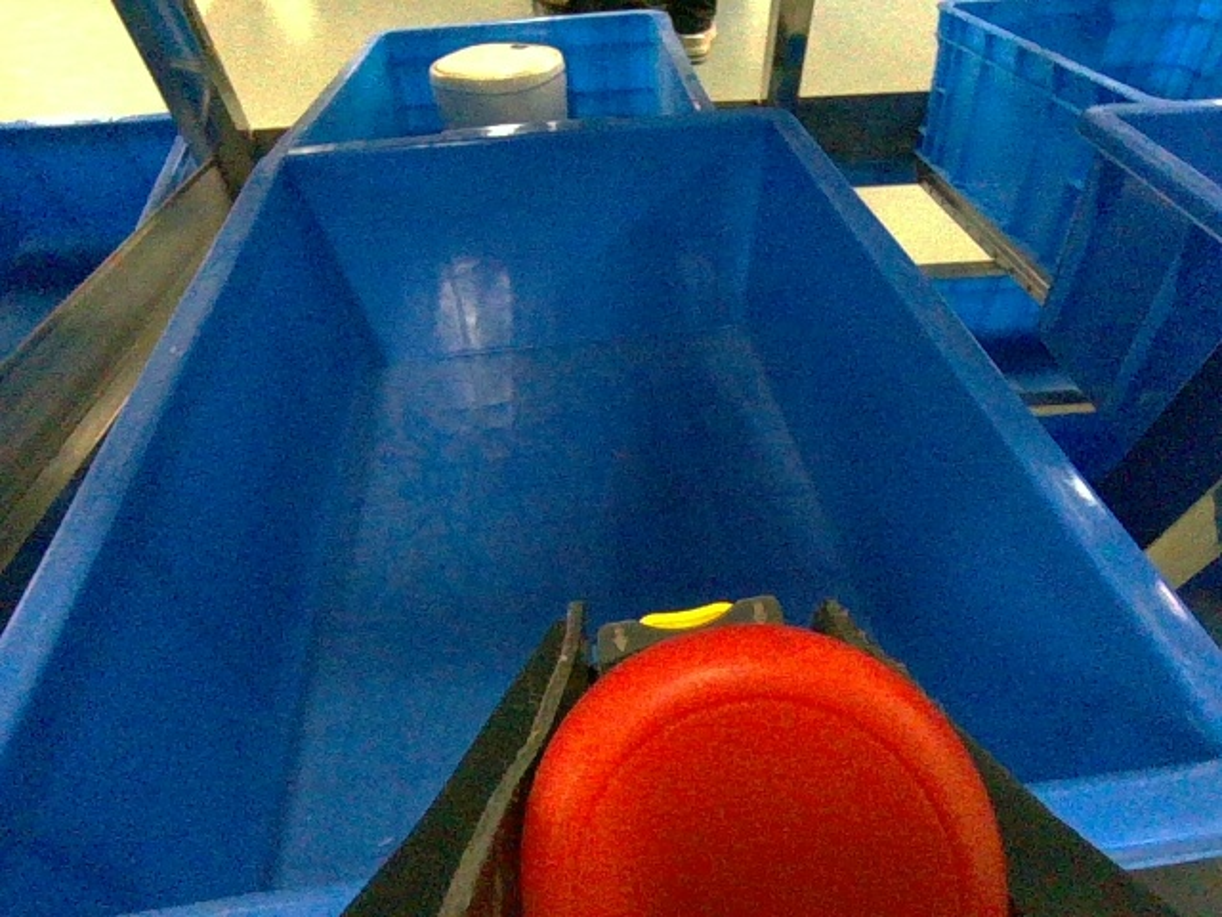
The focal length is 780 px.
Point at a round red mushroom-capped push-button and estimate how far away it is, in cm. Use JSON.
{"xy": [764, 784], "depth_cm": 6.1}
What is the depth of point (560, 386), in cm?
59.2
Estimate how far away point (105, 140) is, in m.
0.967
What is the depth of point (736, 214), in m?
0.570
